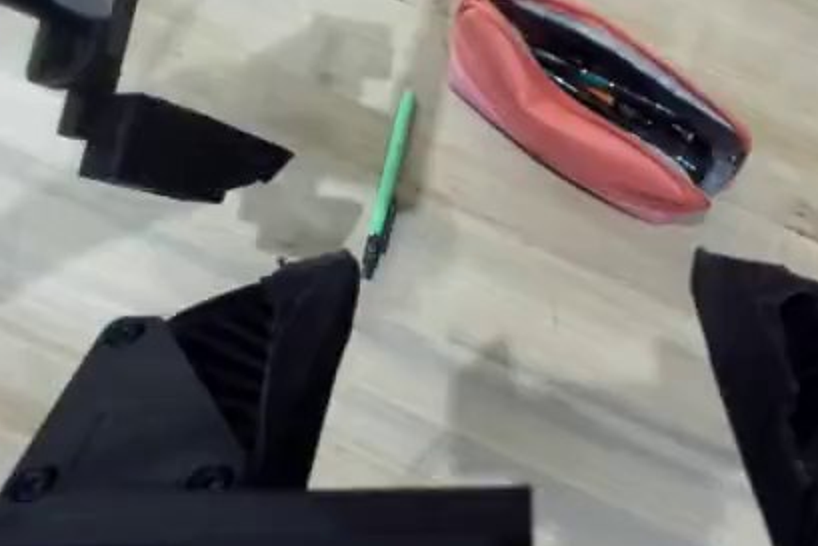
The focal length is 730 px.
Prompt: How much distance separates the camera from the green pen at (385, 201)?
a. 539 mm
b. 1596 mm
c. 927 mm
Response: a

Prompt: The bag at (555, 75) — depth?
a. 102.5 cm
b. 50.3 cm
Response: b

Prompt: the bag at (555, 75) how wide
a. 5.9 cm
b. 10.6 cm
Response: b

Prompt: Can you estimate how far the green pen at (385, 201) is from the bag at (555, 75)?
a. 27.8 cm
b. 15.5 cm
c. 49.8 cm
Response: b

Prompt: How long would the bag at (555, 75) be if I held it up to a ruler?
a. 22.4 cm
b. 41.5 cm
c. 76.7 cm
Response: a

